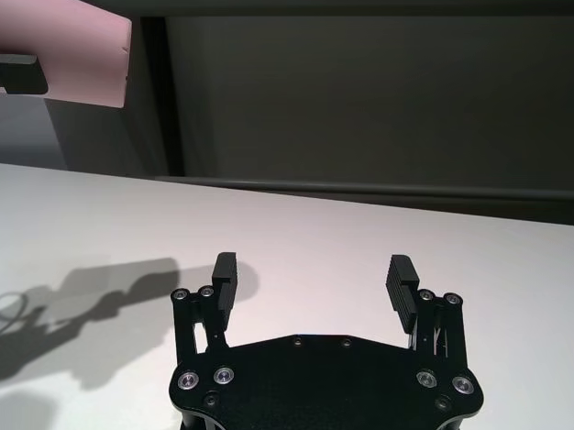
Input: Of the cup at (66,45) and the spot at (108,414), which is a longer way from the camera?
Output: The spot at (108,414)
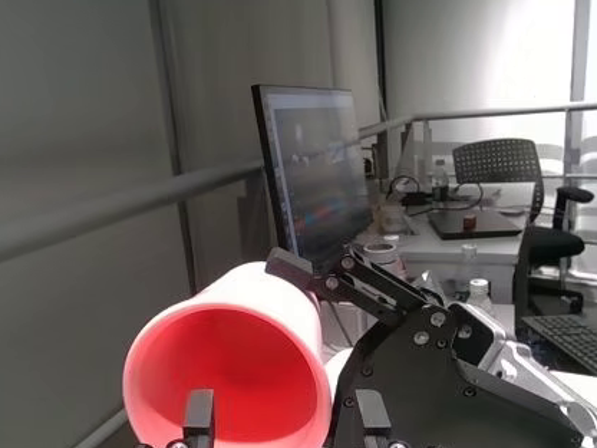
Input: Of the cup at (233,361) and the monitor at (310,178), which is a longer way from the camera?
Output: The monitor
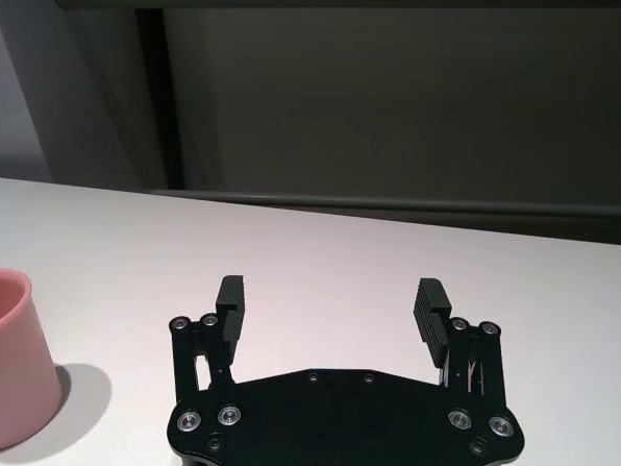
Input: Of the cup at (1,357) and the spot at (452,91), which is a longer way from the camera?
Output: The spot at (452,91)
